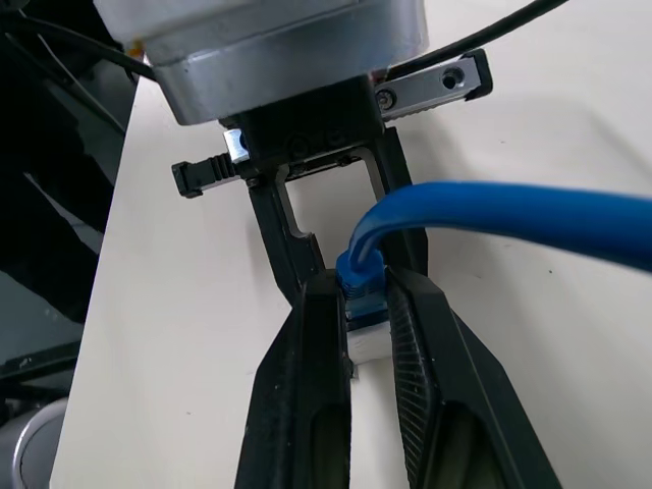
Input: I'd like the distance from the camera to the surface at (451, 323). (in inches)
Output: 3 inches
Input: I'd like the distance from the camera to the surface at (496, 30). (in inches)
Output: 5 inches
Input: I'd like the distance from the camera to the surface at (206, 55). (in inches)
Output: 3 inches
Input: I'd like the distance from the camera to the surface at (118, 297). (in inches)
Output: 7 inches
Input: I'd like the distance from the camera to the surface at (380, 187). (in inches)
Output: 5 inches
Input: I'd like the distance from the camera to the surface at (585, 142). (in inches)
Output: 7 inches
